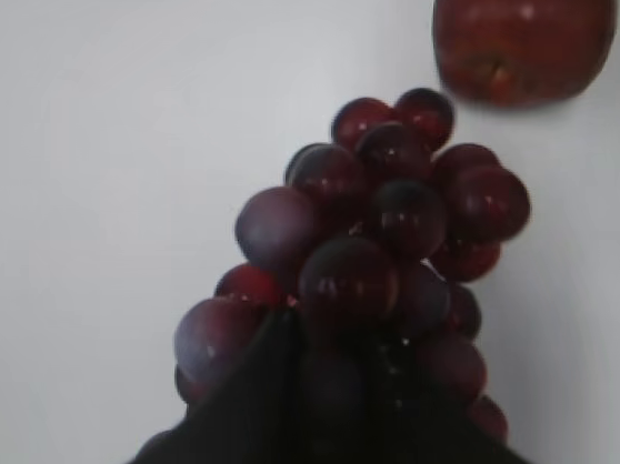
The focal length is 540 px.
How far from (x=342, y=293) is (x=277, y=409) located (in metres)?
0.027

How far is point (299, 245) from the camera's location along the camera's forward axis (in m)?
0.120

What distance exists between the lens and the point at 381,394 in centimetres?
8.6

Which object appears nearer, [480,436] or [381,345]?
[480,436]

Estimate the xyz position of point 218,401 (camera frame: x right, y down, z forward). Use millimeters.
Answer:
(-14, 25, 83)

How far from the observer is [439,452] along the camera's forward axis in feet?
0.229

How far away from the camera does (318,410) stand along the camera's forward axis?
0.098m

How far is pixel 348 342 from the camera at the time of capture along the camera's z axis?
0.106 meters

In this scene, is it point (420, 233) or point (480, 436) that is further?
point (420, 233)

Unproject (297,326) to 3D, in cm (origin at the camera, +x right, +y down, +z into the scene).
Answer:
(-0.3, 1.9, 11.1)

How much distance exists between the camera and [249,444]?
0.235ft

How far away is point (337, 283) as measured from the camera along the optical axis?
0.337ft

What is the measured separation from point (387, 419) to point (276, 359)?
0.023m

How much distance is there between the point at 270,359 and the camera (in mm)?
95

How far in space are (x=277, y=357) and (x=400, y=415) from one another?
2.5cm

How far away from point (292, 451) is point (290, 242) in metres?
0.042

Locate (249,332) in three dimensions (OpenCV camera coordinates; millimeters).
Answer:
(-13, 21, 118)

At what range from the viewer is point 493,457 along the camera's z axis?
0.069 m

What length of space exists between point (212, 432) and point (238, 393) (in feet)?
0.035
